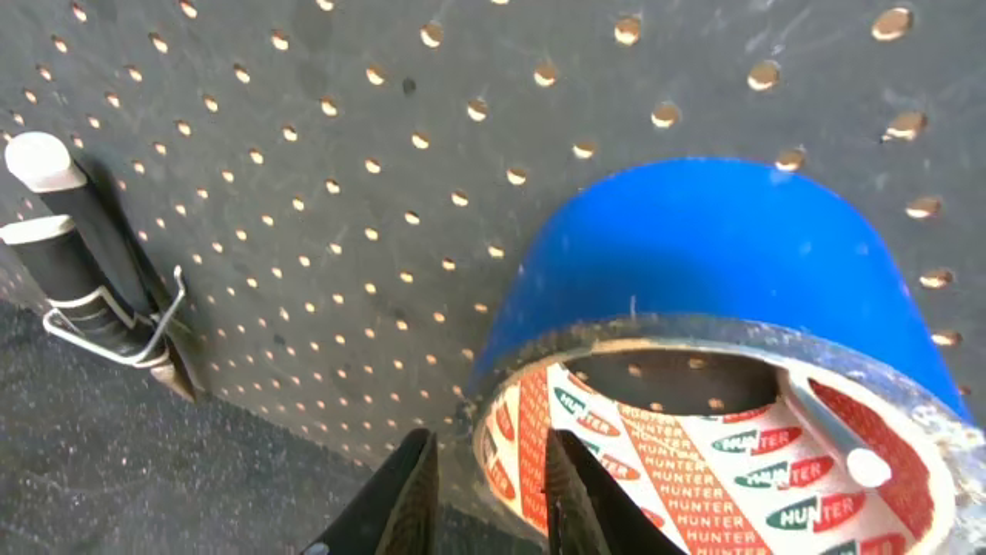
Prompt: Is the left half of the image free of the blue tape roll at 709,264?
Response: yes

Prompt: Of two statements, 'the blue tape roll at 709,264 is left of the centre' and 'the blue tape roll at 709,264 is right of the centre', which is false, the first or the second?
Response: the first

